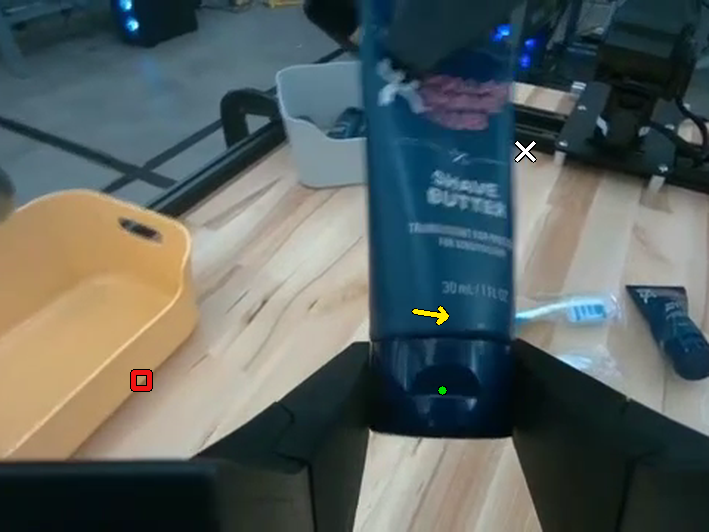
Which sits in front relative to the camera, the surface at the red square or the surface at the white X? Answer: The nearer to the camera, of the surface at the red square and the surface at the white X, is the surface at the red square.
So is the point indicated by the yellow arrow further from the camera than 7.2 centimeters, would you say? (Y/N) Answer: Y
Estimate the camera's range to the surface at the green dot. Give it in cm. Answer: The surface at the green dot is at a depth of 8.9 centimeters.
